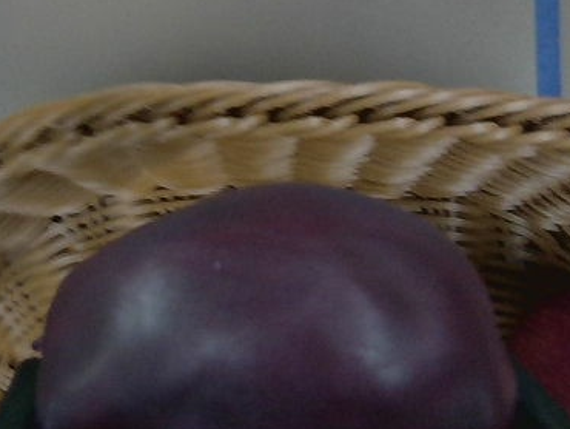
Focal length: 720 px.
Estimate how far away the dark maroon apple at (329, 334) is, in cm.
17.2
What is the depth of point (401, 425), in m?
0.151
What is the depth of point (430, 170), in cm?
24.0
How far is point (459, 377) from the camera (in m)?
0.155
